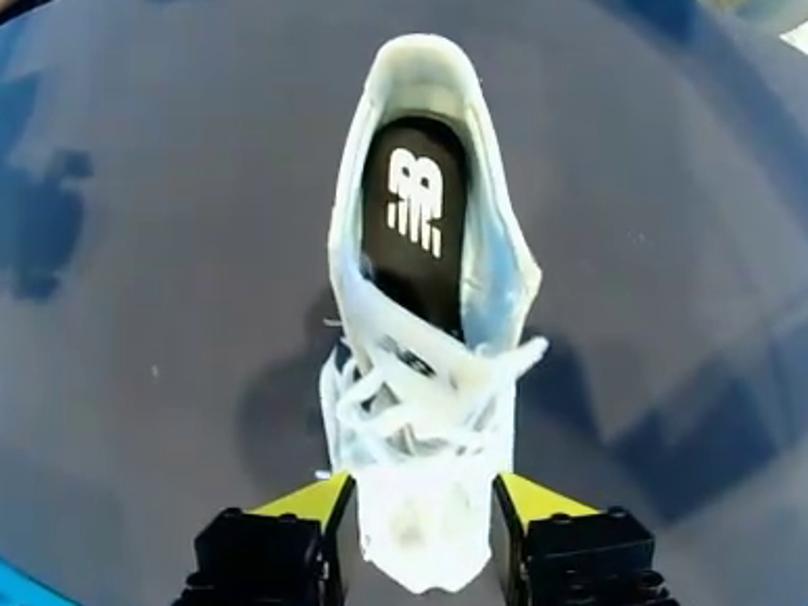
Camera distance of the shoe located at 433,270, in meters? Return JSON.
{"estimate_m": 0.233}
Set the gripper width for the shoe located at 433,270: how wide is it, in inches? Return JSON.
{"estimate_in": 2.9}
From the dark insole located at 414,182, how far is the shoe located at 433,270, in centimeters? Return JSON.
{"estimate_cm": 4.9}
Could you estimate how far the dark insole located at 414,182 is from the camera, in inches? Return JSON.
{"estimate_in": 9.2}
